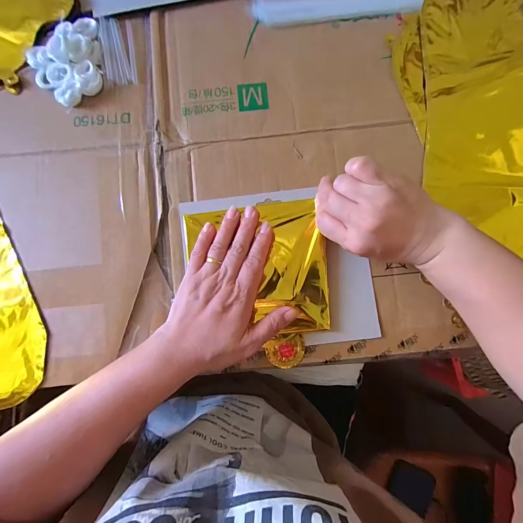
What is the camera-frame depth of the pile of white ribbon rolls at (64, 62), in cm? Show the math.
Edge pixels: (66, 21), (66, 107)
Physical span across the view ≈ 9.6 cm
Apparent span = 107 − 21 = 86 px
Focal length ≈ 290 px
Depth = focal length × physical span / apparent span = 290 × 9.6 / 86 = 32.4 cm
